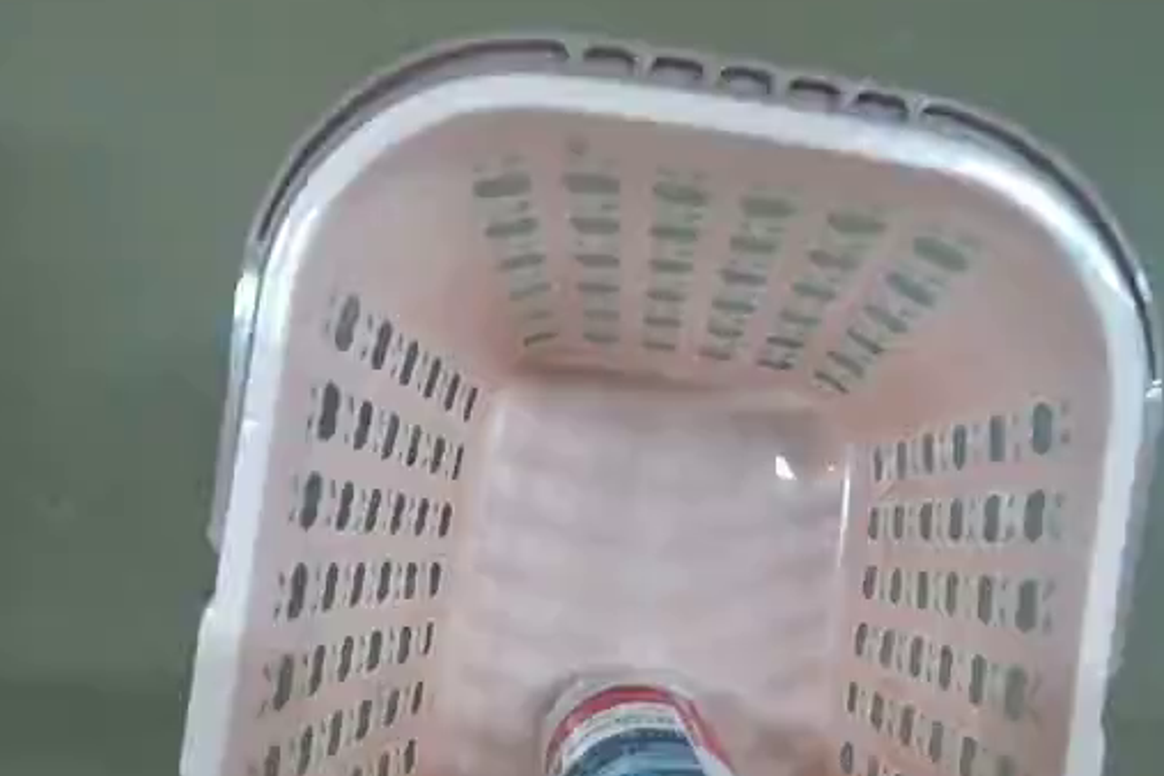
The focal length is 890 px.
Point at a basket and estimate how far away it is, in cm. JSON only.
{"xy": [731, 373], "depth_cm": 34.1}
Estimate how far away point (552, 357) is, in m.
0.34
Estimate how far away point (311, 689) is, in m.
0.23
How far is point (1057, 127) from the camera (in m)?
0.37
